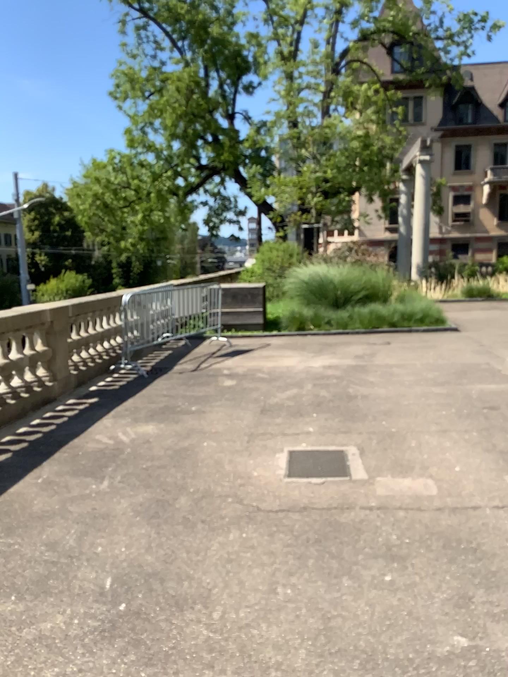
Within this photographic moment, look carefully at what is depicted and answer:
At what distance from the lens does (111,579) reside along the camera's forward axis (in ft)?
8.73

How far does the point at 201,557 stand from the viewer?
2.80 meters

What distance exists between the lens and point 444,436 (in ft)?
13.9

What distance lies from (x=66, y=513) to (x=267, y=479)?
1294 mm

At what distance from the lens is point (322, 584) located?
2.52m

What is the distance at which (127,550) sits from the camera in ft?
9.58

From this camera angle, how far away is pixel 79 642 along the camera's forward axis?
2225 mm

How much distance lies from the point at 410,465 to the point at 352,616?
1.64 metres

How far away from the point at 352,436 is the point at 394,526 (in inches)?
56.7

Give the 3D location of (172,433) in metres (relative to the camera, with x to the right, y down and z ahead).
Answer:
(-0.70, 0.89, 4.81)

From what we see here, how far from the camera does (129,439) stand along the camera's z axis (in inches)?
187

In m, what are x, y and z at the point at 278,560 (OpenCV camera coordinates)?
(0.12, 1.14, 2.74)

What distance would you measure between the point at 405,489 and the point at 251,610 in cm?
144

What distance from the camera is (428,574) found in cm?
255

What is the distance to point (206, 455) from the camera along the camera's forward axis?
425 cm

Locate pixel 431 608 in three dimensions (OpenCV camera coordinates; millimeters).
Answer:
(742, 1153, 2305)
